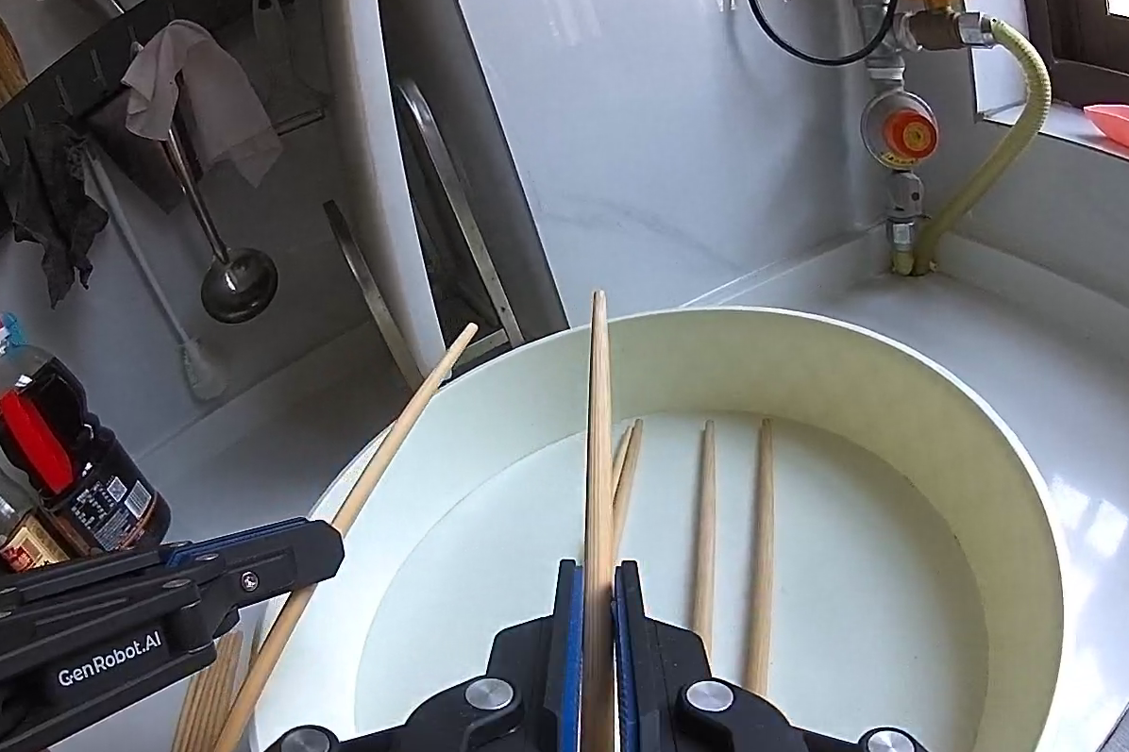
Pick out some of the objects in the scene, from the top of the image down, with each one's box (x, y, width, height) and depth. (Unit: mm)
1. yellow gas hose: [910, 19, 142, 257], 227 mm
2. white cloth: [123, 20, 159, 166], 325 mm
3. metal ladle: [164, 121, 114, 204], 405 mm

